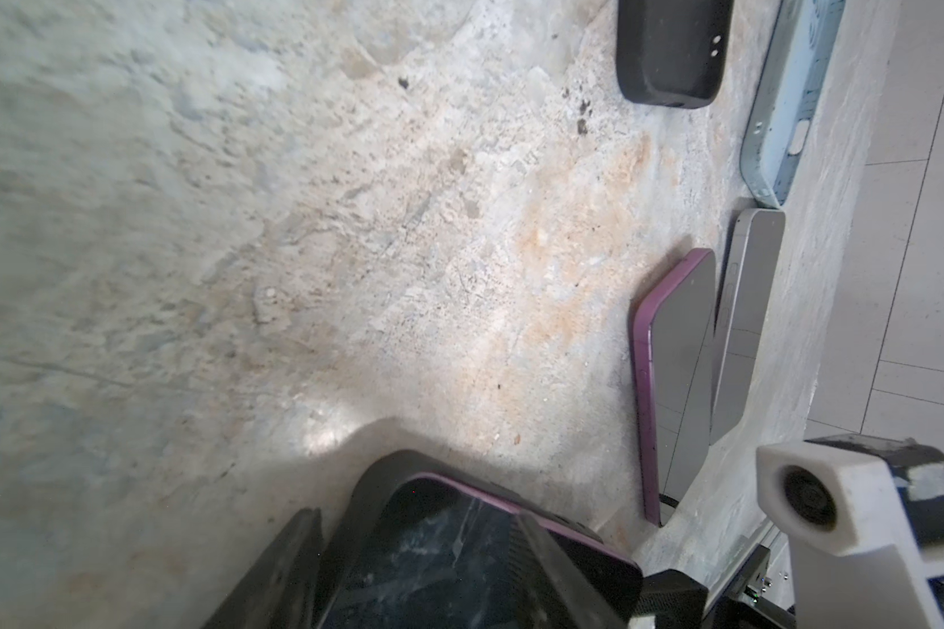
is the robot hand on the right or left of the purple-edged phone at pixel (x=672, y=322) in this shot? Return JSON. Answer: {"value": "left"}
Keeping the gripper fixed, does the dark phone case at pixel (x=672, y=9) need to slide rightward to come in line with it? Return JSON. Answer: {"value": false}
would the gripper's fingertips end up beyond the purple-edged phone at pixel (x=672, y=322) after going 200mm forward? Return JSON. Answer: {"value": true}
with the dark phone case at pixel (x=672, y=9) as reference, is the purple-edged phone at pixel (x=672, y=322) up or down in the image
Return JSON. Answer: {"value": "down"}
